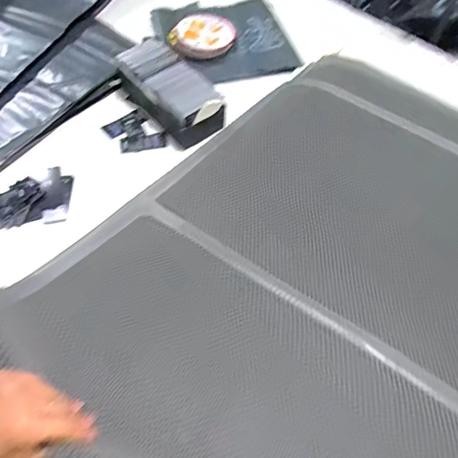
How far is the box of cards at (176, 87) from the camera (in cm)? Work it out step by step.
Edge pixels: (124, 51), (213, 134)
Real size ≈ 24.0 cm
Size in the image = √((213 − 124)² + (134 − 51)²) = 122 px
Focal length ≈ 440 px
Depth = focal length × real size / size in the image = 440 × 24.0 / 122 = 86.6 cm
